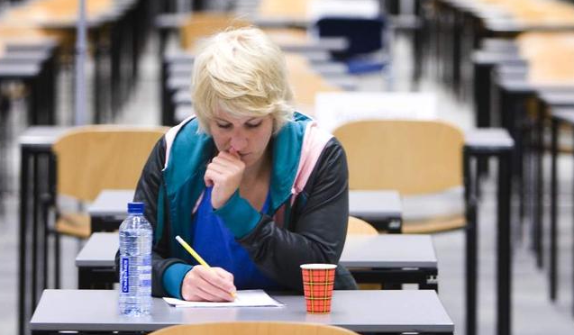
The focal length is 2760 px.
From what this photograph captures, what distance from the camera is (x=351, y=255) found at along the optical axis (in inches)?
243

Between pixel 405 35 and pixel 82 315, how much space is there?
1079 inches

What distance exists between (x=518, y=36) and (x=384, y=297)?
547 inches

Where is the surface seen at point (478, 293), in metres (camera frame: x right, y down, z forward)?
(0.73, 0.48, 10.63)

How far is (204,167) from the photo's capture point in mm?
5561

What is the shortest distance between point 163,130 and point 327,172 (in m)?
3.66

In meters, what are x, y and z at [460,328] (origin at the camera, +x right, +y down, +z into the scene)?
(0.63, 0.59, 10.08)

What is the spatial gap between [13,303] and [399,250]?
4837 mm

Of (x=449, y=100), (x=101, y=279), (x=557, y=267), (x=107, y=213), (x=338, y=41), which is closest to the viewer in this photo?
(x=101, y=279)

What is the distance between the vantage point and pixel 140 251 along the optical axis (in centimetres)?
512

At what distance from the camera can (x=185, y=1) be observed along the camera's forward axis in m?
35.3

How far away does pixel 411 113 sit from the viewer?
32.0 ft

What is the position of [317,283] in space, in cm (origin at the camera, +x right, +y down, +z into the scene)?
(6, 21, 505)

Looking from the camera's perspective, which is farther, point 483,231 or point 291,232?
point 483,231

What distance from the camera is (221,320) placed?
16.2 ft

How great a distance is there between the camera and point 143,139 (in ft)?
29.7

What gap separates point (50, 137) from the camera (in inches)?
389

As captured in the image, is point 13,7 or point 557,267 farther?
point 13,7

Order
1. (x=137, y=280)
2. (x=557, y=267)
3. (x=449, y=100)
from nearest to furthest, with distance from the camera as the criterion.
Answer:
(x=137, y=280) → (x=557, y=267) → (x=449, y=100)

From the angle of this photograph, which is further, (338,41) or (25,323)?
(338,41)

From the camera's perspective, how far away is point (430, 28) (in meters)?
28.3

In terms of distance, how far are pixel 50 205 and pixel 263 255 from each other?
13.5 ft

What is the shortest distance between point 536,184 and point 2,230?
111 inches
